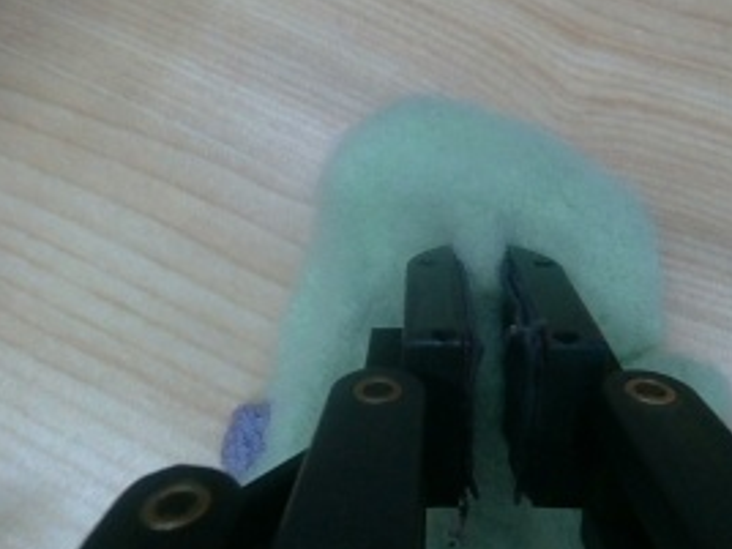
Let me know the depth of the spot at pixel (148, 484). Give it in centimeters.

6.3 cm, roughly.

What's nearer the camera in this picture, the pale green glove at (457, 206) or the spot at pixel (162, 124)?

The pale green glove at (457, 206) is nearer the lens.

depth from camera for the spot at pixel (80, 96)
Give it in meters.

It's about 0.149 m away.

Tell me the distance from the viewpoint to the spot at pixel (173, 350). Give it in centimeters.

Depth: 12.7 cm.

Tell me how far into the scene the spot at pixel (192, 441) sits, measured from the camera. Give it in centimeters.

Around 12.0 cm.

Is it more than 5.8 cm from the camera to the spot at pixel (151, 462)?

Yes.

